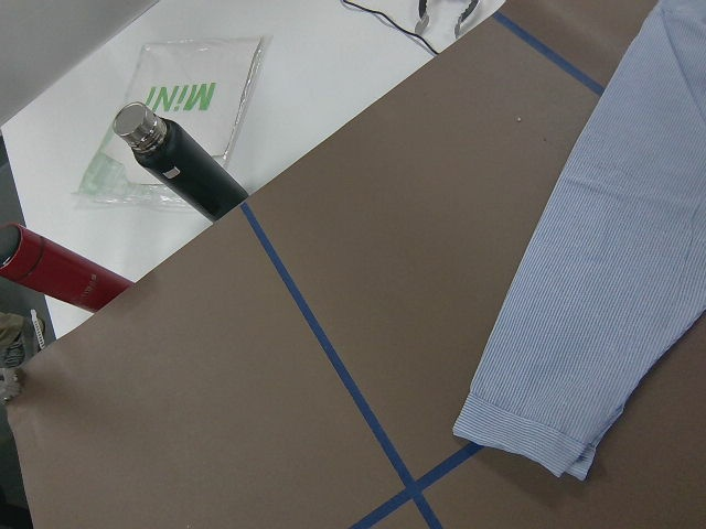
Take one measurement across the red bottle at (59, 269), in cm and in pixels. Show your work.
Actual span ≈ 6.0 cm
Edge pixels: (47, 294), (69, 251)
Span in the image = sqrt((69 - 47)^2 + (294 - 251)^2) = 48 px
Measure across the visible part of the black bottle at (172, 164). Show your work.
Actual span ≈ 6.8 cm
Edge pixels: (158, 179), (195, 142)
Span in the image = sqrt((195 - 158)^2 + (179 - 142)^2) = 52 px
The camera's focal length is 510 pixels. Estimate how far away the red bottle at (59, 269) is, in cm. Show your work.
Depth = focal length * actual span / span in the image = 510 * 6.0 / 48 = 63.8 cm
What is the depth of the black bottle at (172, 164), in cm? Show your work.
Depth = focal length * actual span / span in the image = 510 * 6.8 / 52 = 66.7 cm
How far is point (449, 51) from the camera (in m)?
0.647
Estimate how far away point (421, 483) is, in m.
0.468
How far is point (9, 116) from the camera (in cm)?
108.4
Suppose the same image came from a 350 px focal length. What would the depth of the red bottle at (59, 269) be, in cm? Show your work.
Depth = focal length * actual span / span in the image = 350 * 6.0 / 48 = 43.8 cm
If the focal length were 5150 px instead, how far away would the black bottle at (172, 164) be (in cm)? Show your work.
Depth = focal length * actual span / span in the image = 5150 * 6.8 / 52 = 673.5 cm
